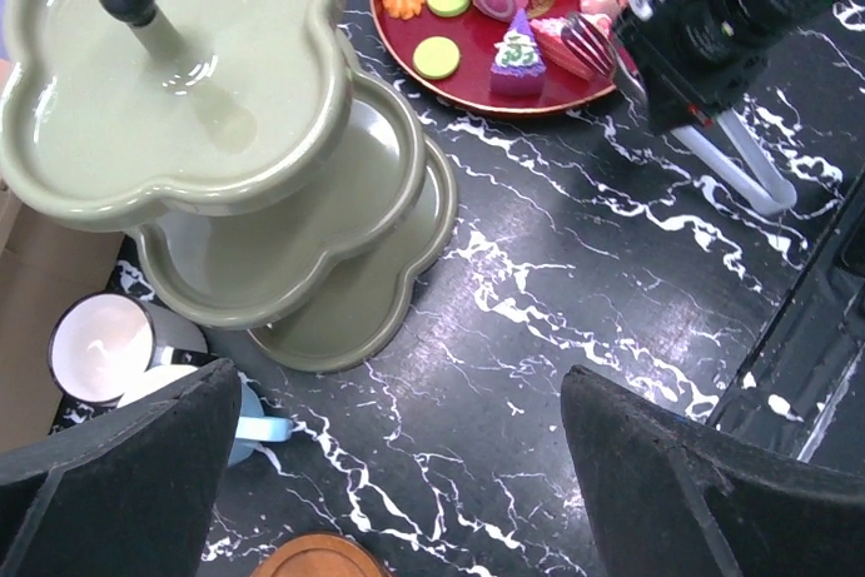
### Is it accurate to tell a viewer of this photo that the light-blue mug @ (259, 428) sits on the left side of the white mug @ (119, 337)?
No

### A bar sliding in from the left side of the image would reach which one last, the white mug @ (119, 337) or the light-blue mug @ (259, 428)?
The light-blue mug

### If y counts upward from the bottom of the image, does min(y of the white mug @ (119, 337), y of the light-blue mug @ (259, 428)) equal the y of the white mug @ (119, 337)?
No

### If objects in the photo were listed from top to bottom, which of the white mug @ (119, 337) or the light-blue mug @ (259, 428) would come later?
The light-blue mug

